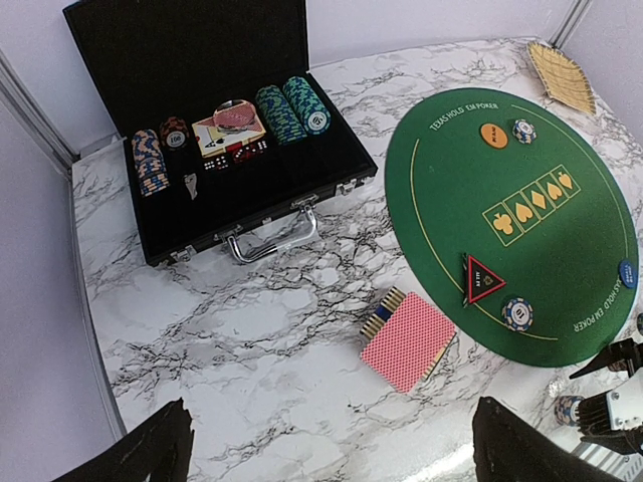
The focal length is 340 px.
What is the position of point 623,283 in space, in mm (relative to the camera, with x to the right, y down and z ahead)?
(476, 58, 399)

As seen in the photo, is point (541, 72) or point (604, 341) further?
point (541, 72)

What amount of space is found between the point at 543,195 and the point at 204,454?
576 millimetres

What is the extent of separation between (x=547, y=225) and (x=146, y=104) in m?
0.591

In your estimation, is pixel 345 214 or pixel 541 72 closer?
pixel 345 214

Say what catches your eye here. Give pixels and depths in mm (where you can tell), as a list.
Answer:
- red-black triangle marker (482, 279): 381 mm
- blue button (628, 273)
- orange button (493, 135): 487 mm
- green mat (522, 181): 456 mm

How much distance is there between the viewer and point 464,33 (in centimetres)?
58.9

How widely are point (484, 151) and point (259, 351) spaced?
429mm

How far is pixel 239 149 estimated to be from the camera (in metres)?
0.423

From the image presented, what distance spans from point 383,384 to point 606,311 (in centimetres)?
36.2

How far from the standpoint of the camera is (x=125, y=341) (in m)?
0.341

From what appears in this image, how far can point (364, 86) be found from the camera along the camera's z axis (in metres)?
0.511

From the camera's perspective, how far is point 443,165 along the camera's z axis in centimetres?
45.4

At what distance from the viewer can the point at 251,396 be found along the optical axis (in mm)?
331

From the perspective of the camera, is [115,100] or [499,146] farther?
[499,146]

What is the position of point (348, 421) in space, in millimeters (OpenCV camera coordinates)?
(22, 183, 326)

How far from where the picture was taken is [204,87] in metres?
0.413

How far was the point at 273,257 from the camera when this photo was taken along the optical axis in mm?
391
